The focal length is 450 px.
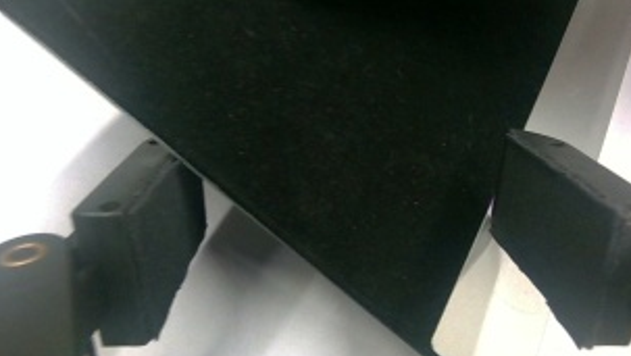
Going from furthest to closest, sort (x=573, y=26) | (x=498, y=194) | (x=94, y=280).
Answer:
(x=573, y=26)
(x=498, y=194)
(x=94, y=280)

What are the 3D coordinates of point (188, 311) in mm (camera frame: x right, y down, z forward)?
(-29, 30, 103)

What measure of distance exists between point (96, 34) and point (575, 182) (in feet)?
0.263

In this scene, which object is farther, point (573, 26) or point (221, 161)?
point (573, 26)

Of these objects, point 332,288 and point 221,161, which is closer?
point 221,161

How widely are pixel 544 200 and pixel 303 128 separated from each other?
45 millimetres

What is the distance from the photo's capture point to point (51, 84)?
12.7 cm

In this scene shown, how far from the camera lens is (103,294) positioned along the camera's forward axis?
0.067 meters

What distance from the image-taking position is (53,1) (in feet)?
0.237

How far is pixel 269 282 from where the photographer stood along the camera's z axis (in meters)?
0.109

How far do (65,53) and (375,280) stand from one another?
66 millimetres

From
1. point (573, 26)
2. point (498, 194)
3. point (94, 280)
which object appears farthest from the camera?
point (573, 26)

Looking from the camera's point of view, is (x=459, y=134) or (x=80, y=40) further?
(x=459, y=134)

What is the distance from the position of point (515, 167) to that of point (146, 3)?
0.240 feet

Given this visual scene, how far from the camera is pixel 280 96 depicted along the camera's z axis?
8.6cm

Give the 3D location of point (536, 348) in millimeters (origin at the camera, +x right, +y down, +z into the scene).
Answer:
(54, 42, 109)

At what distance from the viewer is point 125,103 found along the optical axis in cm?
7.4

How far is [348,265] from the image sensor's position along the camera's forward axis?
0.084m

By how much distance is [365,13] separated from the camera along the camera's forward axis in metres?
0.098

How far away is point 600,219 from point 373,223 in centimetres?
3.8

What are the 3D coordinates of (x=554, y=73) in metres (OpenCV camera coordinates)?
(0.083, -0.036, 0.155)

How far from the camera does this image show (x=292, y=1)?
0.091 m
